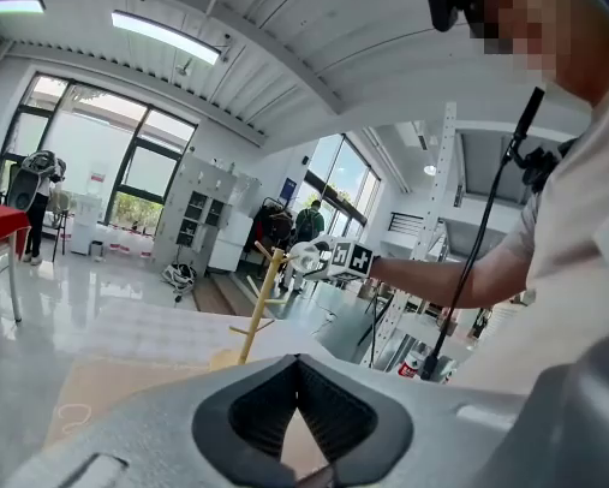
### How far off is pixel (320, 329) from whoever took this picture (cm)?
roughly 209.4 centimetres

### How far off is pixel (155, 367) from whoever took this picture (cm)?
roughly 28.0 centimetres

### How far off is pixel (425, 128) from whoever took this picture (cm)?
roughly 352.8 centimetres

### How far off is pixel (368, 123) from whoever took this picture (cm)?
roughly 172.0 centimetres

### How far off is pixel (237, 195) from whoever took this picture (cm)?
roughly 296.3 centimetres

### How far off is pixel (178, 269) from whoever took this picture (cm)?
roughly 223.1 centimetres

